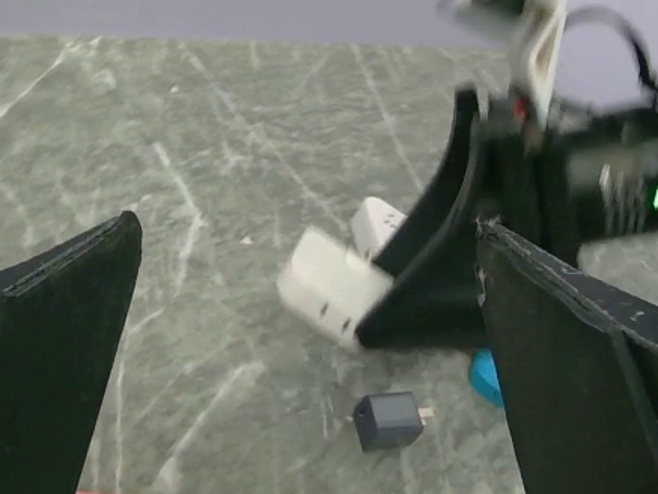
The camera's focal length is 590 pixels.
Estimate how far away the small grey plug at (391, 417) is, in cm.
36.7
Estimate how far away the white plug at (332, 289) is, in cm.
27.9
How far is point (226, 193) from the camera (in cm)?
50.6
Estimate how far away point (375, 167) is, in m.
0.605
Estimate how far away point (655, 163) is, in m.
0.242
